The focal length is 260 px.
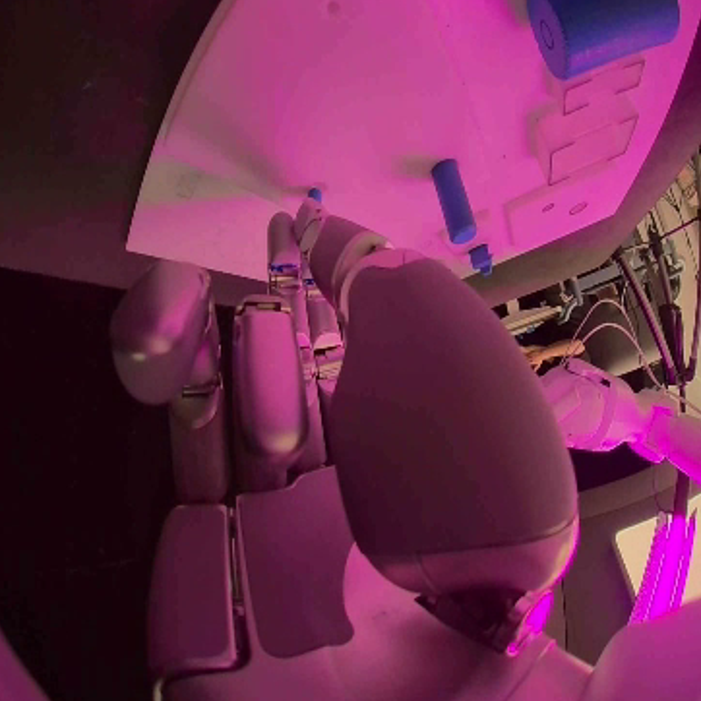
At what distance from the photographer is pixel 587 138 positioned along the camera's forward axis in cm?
9.3

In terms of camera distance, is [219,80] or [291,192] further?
[291,192]

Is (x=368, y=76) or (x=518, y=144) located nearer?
(x=368, y=76)

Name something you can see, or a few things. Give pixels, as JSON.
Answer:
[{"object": "thick blue cylinder", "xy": [607, 8]}, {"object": "small blue peg", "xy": [312, 194]}]

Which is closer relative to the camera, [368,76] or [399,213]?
[368,76]

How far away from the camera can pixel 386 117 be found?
10.3 centimetres

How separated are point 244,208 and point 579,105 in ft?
0.665

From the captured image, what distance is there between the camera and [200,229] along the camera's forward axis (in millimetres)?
154

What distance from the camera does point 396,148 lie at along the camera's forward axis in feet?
0.402

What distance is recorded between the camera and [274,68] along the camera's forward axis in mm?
72

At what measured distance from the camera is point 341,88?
0.283ft

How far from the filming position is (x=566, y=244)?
313mm

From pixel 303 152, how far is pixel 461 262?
239 millimetres

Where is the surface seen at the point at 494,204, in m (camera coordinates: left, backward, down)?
(-0.123, -0.186, -0.097)

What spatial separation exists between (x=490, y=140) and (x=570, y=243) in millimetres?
327

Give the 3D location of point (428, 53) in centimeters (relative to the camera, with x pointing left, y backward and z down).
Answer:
(-3.1, -7.4, -9.5)

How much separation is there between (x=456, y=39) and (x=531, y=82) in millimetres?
52

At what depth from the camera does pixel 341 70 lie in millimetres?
79
